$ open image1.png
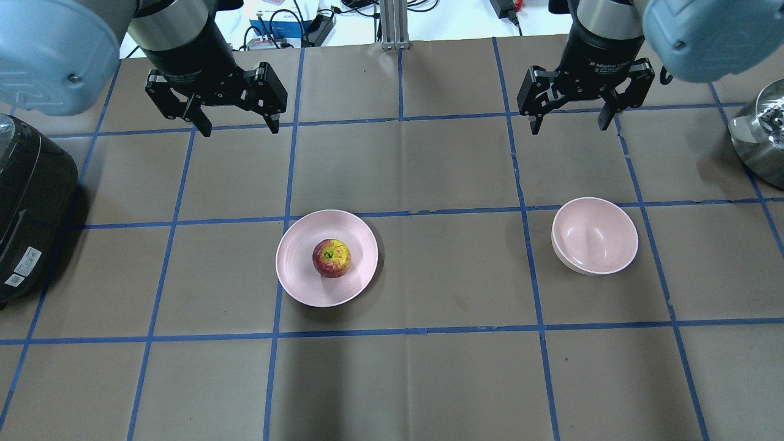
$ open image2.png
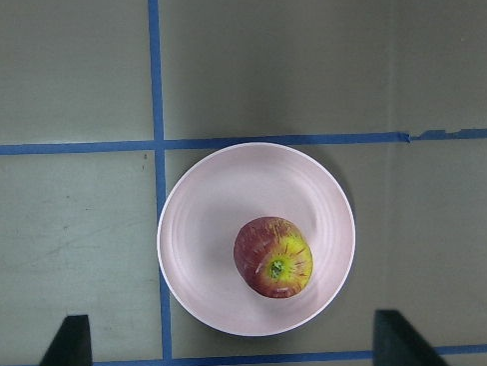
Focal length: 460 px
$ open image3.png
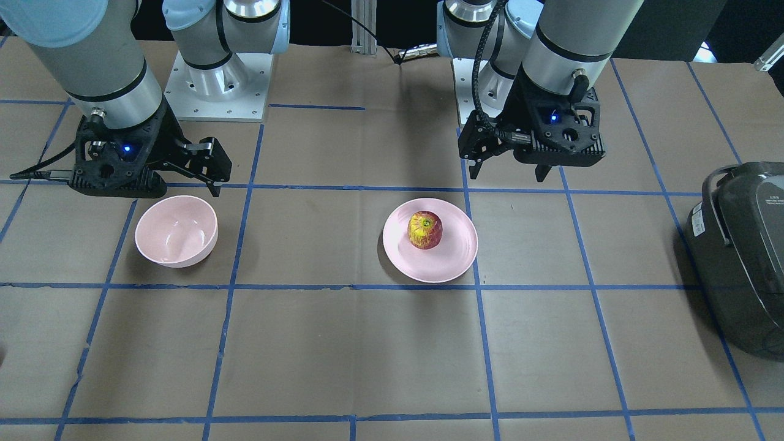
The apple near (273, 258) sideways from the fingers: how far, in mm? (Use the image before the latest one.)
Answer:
Right 60 mm
